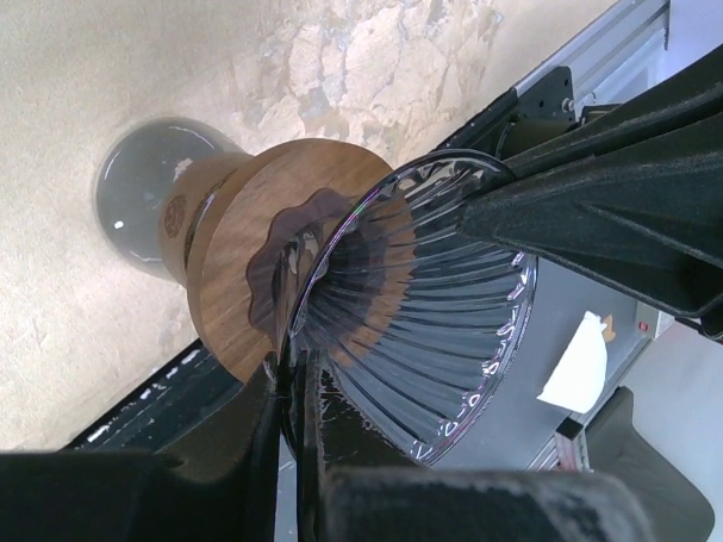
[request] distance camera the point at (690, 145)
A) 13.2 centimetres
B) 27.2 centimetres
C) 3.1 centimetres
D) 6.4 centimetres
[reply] A
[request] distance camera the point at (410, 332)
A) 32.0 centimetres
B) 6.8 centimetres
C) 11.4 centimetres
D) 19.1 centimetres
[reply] D
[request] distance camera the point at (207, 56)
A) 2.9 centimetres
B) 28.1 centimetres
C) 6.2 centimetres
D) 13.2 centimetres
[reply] B
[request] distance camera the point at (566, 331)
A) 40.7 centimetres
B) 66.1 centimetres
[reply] B
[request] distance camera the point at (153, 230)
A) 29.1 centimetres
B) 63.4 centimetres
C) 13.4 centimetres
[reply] A
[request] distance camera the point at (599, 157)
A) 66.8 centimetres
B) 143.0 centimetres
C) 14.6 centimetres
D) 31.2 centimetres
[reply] C
